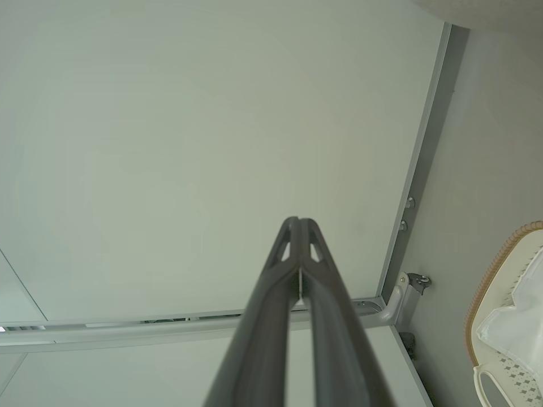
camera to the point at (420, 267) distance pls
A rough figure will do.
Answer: About 821 millimetres
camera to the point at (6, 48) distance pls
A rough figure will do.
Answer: About 557 millimetres
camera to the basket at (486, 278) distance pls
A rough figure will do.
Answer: About 395 millimetres
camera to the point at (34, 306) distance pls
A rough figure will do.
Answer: About 870 millimetres
